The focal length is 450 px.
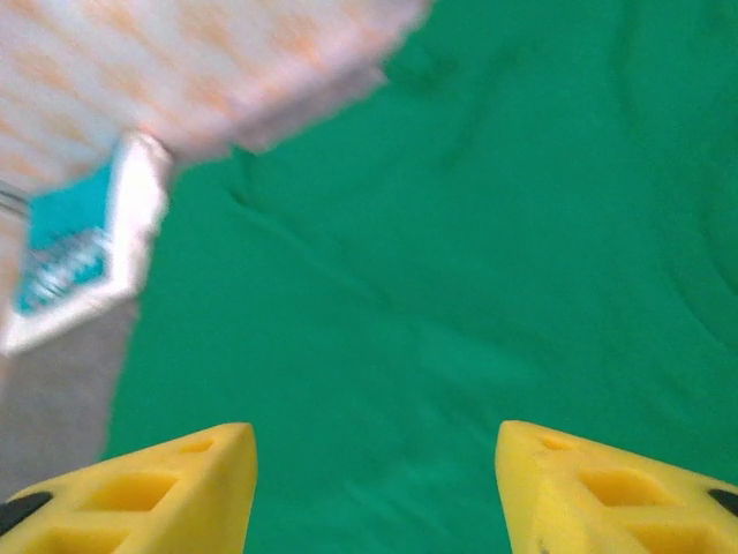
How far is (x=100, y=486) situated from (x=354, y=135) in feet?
1.27

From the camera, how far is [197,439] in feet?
0.27

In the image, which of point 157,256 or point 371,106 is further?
point 157,256

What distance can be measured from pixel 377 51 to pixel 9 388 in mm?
658

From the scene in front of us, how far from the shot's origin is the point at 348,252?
36.4 cm

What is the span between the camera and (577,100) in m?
0.30

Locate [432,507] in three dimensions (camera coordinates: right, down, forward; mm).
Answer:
(34, 132, 254)

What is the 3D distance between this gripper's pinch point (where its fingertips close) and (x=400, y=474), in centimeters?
19.8

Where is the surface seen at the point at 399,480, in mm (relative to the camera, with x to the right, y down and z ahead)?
(15, 124, 270)

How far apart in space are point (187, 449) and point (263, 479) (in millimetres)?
275

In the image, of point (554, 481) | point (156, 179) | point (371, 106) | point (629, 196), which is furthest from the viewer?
point (156, 179)

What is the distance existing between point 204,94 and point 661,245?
525 millimetres

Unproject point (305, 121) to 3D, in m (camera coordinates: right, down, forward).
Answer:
(-0.073, -0.160, 0.475)

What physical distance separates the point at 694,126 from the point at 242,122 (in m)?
0.46

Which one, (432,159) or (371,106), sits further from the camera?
(371,106)

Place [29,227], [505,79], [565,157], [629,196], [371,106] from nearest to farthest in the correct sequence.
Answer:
[629,196], [565,157], [505,79], [371,106], [29,227]

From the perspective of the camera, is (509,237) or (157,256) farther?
(157,256)

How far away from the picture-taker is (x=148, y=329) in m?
0.48

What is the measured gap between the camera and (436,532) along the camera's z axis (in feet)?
0.81

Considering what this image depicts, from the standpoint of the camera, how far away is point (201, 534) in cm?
6.6

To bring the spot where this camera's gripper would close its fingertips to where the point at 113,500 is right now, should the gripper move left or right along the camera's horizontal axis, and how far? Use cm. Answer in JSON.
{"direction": "left", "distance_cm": 4.0}

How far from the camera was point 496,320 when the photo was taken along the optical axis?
0.28 metres

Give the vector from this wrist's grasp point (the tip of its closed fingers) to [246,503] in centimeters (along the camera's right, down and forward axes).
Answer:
(-2.5, 1.0, -0.6)

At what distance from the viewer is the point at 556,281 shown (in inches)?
10.54

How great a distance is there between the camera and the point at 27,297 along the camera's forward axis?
611mm

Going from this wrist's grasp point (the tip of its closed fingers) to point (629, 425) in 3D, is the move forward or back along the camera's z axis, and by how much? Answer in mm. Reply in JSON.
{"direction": "forward", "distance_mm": 127}

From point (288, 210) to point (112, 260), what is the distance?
0.877ft
